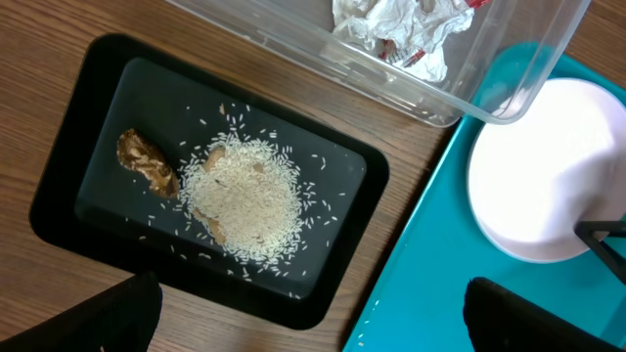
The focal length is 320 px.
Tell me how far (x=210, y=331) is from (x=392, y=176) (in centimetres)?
25.0

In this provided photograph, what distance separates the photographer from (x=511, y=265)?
35.1cm

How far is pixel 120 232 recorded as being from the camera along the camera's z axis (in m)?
0.305

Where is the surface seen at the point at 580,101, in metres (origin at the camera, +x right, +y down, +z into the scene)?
(0.275, -0.078, 0.325)

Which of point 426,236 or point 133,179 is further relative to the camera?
point 426,236

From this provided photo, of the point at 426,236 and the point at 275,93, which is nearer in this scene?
the point at 275,93

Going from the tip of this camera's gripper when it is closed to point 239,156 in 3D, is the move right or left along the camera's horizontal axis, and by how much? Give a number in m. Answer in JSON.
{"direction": "left", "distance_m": 0.070}

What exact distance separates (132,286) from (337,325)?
304mm

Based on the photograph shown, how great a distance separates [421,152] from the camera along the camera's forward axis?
32.6 centimetres

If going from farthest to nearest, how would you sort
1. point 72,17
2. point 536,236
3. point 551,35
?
point 536,236 → point 72,17 → point 551,35

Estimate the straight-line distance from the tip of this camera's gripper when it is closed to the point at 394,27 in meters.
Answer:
0.202

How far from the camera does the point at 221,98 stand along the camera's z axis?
0.296 m

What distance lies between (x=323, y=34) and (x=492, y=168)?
23.4 cm

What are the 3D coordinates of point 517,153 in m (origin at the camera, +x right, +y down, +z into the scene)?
(0.213, -0.025, 0.330)

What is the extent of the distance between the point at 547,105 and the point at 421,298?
0.243m

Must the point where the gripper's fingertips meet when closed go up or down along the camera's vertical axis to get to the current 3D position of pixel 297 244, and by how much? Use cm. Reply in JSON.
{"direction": "down", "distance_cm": 3.5}

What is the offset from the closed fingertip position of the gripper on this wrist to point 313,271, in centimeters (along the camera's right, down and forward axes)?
(0.0, 6.4, 23.6)

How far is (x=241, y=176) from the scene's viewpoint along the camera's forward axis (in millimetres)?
298

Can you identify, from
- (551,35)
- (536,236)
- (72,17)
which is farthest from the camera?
(536,236)

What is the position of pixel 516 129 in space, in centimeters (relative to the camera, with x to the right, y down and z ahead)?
(20.9, -4.9, 32.6)

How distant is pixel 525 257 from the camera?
335mm

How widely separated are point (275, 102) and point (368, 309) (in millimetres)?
236

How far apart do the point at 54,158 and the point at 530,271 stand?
48.5cm

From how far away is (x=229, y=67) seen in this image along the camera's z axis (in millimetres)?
296

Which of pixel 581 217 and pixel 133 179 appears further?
pixel 581 217

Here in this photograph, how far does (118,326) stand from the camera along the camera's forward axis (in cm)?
7.6

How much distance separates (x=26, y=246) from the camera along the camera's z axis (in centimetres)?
30.1
